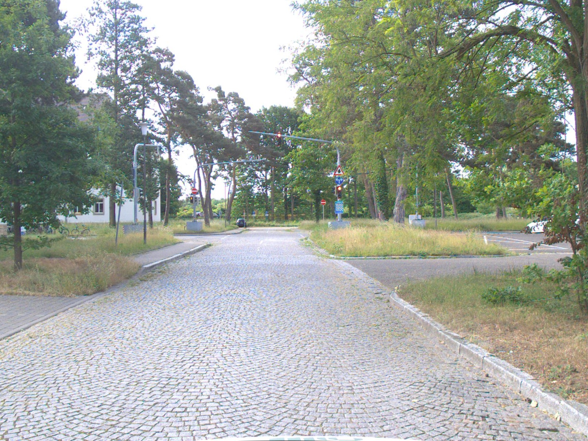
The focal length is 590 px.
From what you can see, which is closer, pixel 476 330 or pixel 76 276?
pixel 476 330

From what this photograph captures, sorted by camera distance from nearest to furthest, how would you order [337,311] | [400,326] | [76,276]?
[400,326] → [337,311] → [76,276]

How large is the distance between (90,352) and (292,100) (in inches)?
322

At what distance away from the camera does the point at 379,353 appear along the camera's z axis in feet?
22.6

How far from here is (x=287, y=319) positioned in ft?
29.3

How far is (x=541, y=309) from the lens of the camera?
27.2ft

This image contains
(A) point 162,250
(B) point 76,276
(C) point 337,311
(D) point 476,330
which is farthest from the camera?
(A) point 162,250

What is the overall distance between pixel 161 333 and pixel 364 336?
107 inches

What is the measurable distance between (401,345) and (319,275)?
8.46 metres

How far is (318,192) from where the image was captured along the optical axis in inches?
2867

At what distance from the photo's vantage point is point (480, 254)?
22778mm

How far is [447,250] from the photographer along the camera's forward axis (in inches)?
899

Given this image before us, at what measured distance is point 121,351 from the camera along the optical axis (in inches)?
273

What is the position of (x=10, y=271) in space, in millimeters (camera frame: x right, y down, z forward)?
(-7428, 1265, 15469)

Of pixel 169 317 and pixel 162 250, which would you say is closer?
pixel 169 317

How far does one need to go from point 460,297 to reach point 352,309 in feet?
6.08

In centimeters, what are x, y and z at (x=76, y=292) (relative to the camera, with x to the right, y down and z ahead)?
(-469, 148, 1275)

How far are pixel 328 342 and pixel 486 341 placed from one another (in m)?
1.87

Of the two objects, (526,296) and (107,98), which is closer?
(526,296)

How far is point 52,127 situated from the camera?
628 inches

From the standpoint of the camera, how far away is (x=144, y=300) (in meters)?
11.5

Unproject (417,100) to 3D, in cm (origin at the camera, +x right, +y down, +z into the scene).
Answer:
(240, -223, 1156)

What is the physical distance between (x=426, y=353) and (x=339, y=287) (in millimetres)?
5481
